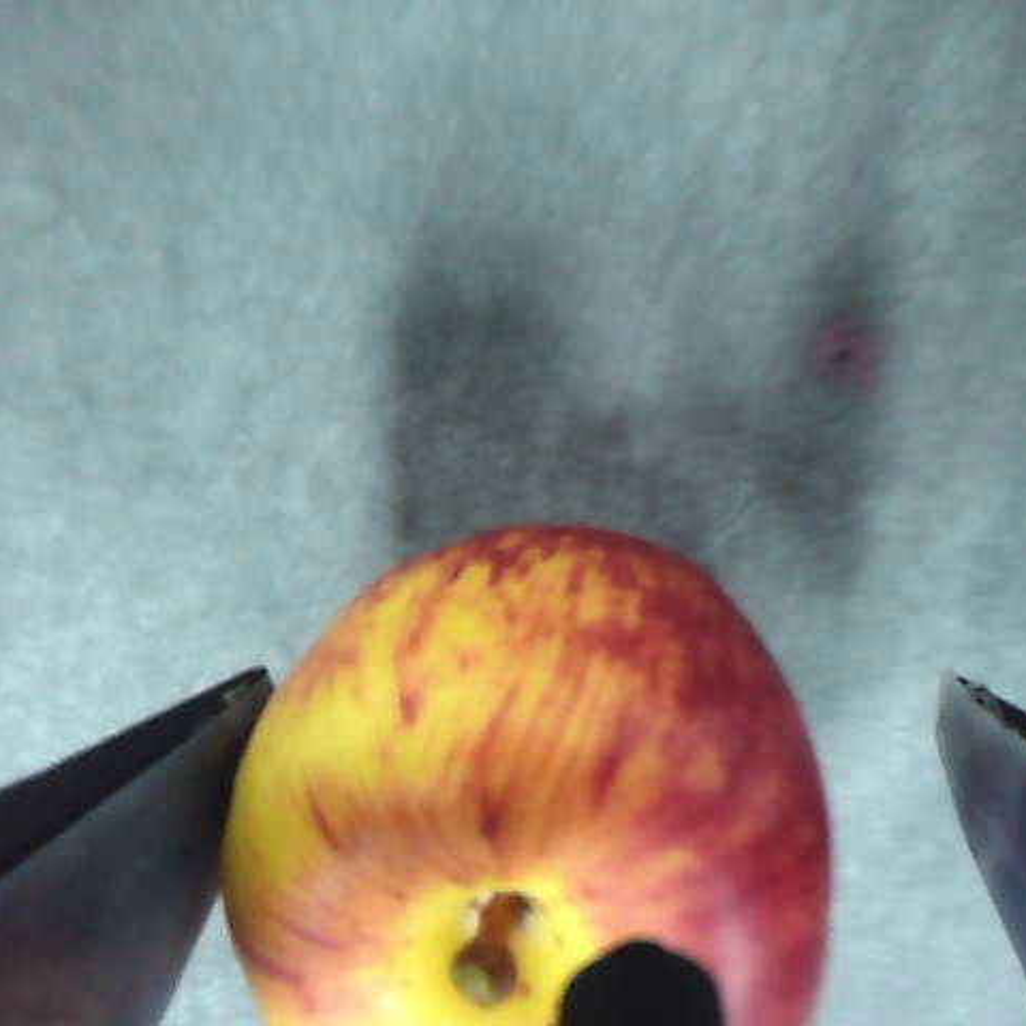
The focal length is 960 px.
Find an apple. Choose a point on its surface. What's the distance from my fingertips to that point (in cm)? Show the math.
Where the fingertips would meet: at (627, 695), depth ≈ 13.4 cm
Apple: at (537, 759), depth ≈ 9.2 cm
Forward = object depth − fingertip depth = 9.2 − 13.4 = -4.2 cm
Right of the fingertips ≈ -0.9 cm
Down from the fingertips ≈ -0.2 cm
Distance = √(forward² + right² + down²) = √((-4.2)² + (-0.9)² + (-0.2)²) = 4.3 cm
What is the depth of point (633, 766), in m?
0.093
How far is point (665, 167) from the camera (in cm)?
14.4
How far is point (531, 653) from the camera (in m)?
0.097
